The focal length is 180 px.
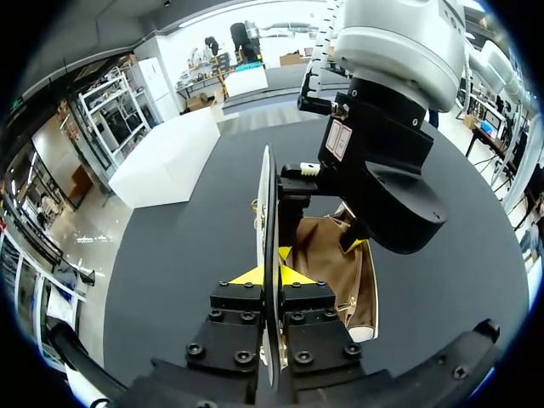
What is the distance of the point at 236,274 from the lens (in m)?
0.322

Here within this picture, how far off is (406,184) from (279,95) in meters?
1.188

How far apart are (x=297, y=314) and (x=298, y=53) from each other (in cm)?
613.2

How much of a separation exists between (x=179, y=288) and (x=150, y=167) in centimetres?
31.3

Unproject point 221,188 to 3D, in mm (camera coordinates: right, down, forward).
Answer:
(-142, -41, 497)

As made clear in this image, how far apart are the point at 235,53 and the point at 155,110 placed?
2.867 meters

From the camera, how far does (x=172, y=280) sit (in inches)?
12.93

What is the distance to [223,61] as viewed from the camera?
157.95 inches

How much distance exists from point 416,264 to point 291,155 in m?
0.446

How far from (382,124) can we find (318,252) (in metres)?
0.221

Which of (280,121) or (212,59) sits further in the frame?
(212,59)

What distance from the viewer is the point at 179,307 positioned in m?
0.286

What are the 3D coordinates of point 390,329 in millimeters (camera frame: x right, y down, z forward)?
(198, 210, 193)

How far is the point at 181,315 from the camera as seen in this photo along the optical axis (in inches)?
10.74

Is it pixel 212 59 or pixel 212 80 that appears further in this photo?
pixel 212 80

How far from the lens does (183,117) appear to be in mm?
629

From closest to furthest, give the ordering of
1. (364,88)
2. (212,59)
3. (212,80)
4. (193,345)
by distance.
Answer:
(193,345)
(364,88)
(212,59)
(212,80)

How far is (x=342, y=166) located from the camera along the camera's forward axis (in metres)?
0.121

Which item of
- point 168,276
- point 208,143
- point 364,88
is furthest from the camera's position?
point 208,143

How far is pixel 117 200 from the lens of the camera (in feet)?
7.393

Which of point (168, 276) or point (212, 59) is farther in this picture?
point (212, 59)

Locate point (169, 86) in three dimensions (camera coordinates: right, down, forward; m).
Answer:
(-2.878, -3.288, 3.681)

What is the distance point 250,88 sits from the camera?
49.29 inches
